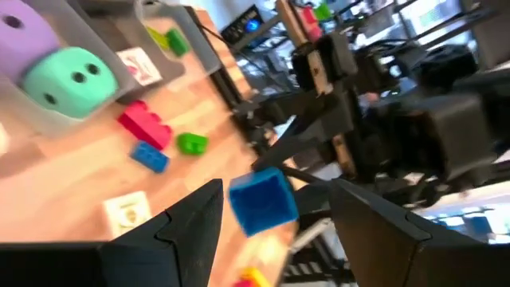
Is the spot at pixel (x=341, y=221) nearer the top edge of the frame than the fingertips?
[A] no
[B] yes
[A] no
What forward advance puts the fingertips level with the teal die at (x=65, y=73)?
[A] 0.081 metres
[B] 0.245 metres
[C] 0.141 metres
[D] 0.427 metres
[B] 0.245 metres
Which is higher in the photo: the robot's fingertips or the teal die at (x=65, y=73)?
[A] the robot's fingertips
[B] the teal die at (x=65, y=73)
[B] the teal die at (x=65, y=73)
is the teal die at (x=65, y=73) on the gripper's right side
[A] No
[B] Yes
[A] No
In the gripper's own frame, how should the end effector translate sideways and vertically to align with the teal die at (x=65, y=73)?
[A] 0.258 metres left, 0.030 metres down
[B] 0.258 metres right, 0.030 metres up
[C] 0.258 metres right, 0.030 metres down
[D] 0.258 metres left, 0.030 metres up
[D] 0.258 metres left, 0.030 metres up
